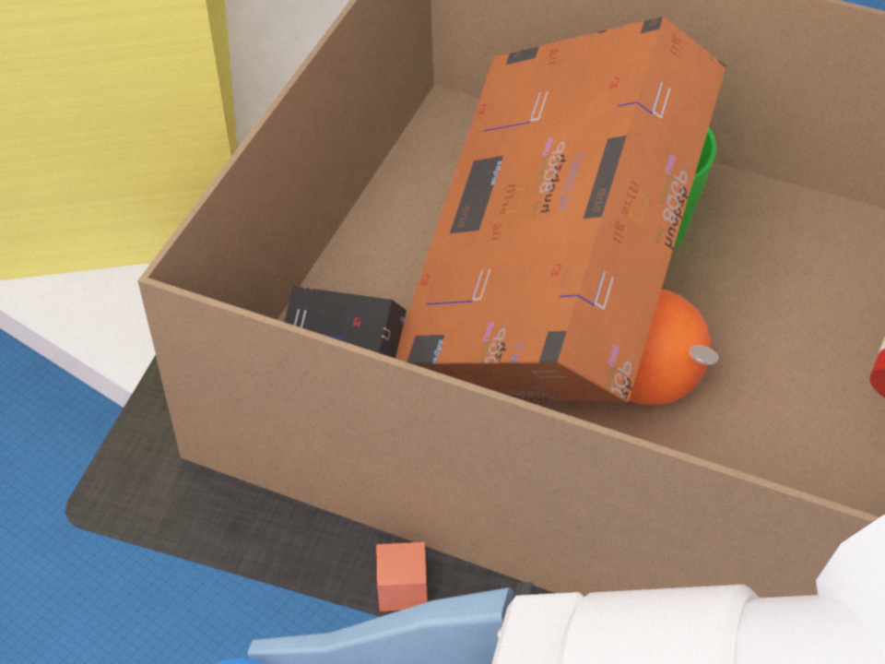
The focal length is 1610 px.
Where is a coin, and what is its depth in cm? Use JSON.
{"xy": [703, 354], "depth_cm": 100.4}
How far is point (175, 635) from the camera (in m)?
1.944
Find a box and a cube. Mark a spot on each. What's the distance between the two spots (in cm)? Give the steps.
Box: pixel (565, 215), depth ≈ 95.9 cm
Cube: pixel (401, 575), depth ≈ 94.8 cm
Gap across the image ≈ 23.5 cm
Depth gap = 95.9 - 94.8 = 1.1 cm
Total distance = sqrt(gap across the image^2 + depth gap^2) = sqrt(23.5^2 + 1.1^2) = 23.5 cm
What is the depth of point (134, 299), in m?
1.137
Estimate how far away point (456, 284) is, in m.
1.014
